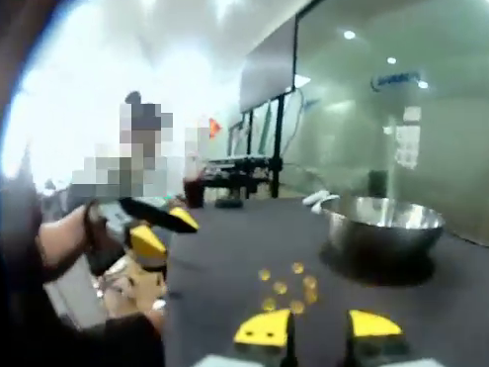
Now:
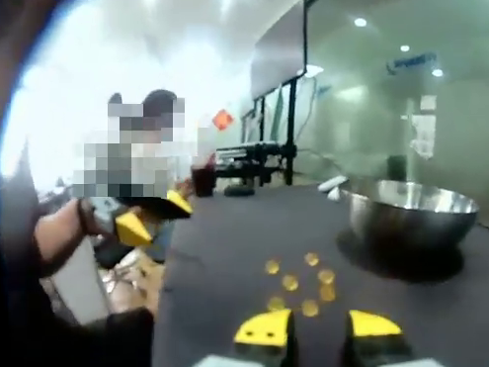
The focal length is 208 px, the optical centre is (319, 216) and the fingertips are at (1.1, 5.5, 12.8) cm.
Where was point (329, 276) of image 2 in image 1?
[312, 282]
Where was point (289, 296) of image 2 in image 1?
[280, 298]
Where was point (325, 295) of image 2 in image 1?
[309, 297]
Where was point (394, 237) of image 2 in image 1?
[369, 251]
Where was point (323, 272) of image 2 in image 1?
[307, 278]
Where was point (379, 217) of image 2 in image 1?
[355, 234]
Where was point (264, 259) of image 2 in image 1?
[257, 268]
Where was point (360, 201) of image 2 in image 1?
[338, 219]
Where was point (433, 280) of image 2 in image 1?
[405, 286]
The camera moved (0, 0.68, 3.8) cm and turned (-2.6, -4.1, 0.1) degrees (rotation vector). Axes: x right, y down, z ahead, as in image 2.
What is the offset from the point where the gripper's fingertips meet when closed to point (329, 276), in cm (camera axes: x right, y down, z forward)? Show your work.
Match in image 1: (312, 282)
Lens distortion: small
Without the rotation = (312, 282) rotated by (2.6, 4.1, -0.1) degrees = (327, 272)
Shift in y = 272 − 276 = -4 px, too small to triangulate
Depth ≈ 22.0 cm
Right of the camera ≈ 1.1 cm
Down from the camera ≈ 6.5 cm
From the fingertips = (right, down, depth) − fingertips = (1.1, 6.5, 22.0) − (1.1, 5.5, 12.8) = (0.0, 1.0, 9.2) cm
Between the fingers? no
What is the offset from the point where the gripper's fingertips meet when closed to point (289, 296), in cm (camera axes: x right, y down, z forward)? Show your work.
Match in image 1: (280, 298)
Lens distortion: small
Without the rotation = (280, 298) rotated by (2.6, 4.1, -0.1) degrees = (296, 287)
Shift in y = 287 − 296 = -9 px, too small to triangulate
Depth ≈ 19.2 cm
Right of the camera ≈ -2.9 cm
Down from the camera ≈ 7.8 cm
From the fingertips = (right, down, depth) − fingertips = (-2.9, 7.8, 19.2) − (1.1, 5.5, 12.8) = (-4.0, 2.3, 6.4) cm
Between the fingers? no
